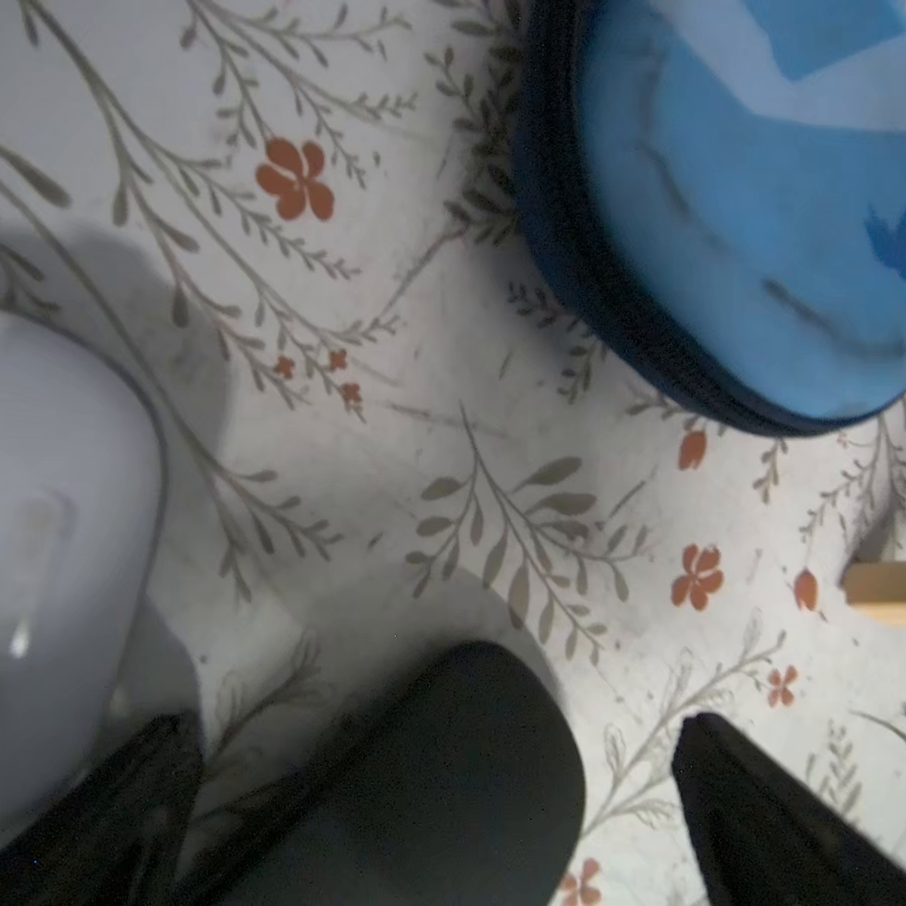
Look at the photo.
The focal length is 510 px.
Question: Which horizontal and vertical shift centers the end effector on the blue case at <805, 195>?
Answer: Right by 0.065 m, up by 0.085 m.

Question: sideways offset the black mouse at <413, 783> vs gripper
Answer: Left by 0.003 m.

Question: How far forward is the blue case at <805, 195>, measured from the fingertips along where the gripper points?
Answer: 0.035 m.

